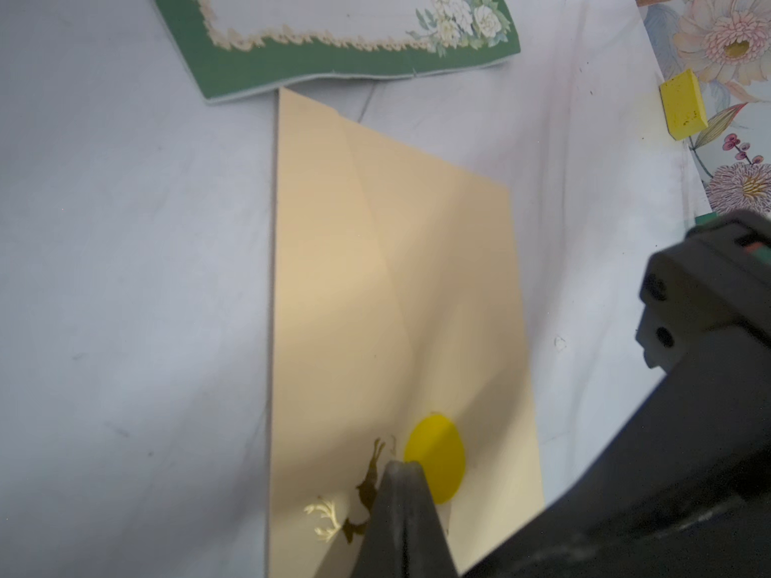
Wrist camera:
[INFO] gripper-frame in-plane gripper move to the green-bordered floral card at pixel (347, 47): Left: 0.8 inches, then up: 4.2 inches.
[INFO] fingertip distance (the round yellow seal at pixel (434, 456)): 0.5 inches.
[INFO] tool tip to the green-bordered floral card at pixel (347, 47) along axis: 2.9 inches.
